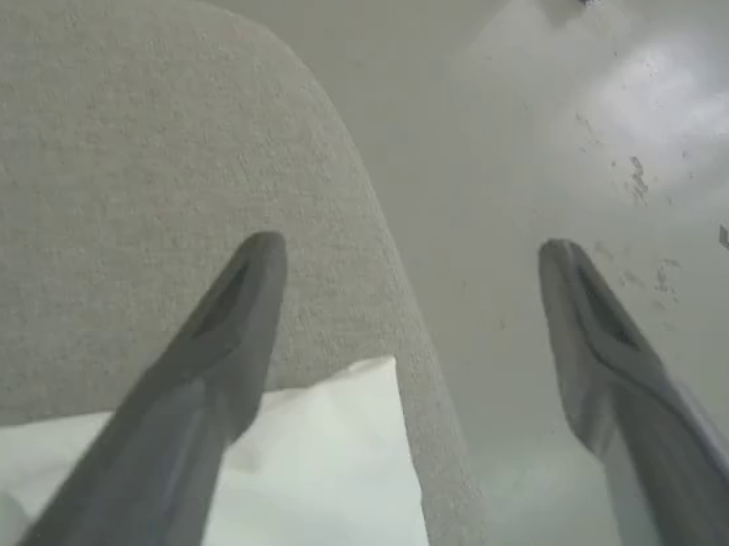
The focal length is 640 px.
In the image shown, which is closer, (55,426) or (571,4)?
(55,426)

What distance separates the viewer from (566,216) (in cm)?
90.4

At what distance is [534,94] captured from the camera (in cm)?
98.4

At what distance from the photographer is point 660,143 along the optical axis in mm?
1104

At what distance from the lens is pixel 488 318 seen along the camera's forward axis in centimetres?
76.5

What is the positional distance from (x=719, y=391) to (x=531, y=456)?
0.377 meters

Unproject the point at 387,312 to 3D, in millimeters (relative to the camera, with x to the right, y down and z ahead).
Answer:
(11, 17, 286)

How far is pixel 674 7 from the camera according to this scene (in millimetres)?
1365

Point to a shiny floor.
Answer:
[699, 155]

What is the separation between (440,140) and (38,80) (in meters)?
0.649

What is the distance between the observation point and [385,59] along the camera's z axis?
853 millimetres

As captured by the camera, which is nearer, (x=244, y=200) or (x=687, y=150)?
(x=244, y=200)

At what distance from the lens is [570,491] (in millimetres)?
729

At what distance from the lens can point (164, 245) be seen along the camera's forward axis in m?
0.244

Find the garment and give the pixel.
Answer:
(297, 523)

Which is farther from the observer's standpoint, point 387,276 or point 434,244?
point 434,244

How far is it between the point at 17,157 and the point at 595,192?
2.862 ft

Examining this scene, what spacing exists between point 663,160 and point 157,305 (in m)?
1.060

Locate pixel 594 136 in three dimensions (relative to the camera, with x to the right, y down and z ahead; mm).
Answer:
(375, -222, 1018)
